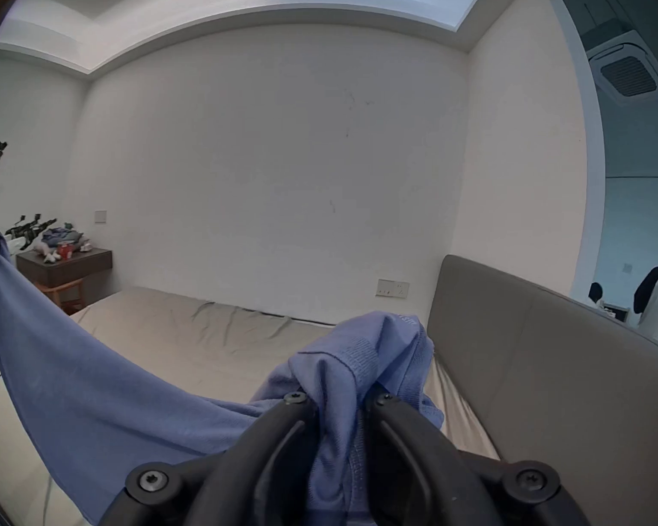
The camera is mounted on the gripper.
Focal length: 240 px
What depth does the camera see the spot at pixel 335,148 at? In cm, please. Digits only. 119.0
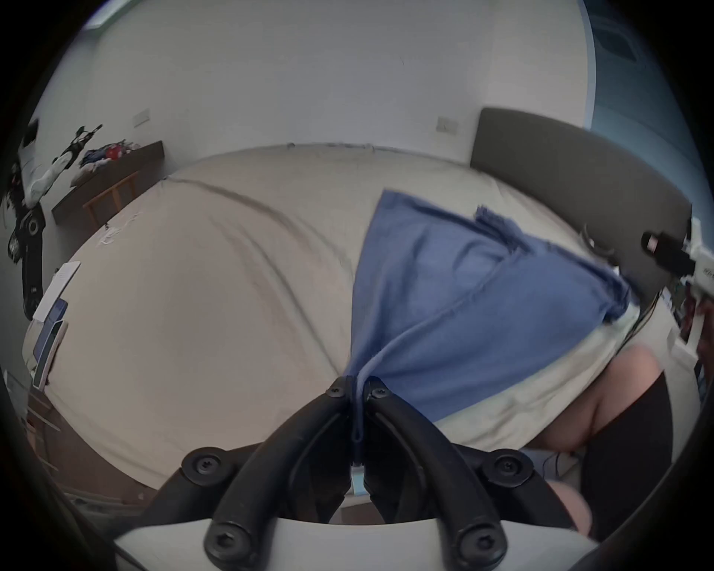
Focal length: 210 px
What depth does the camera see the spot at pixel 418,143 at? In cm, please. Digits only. 119.1
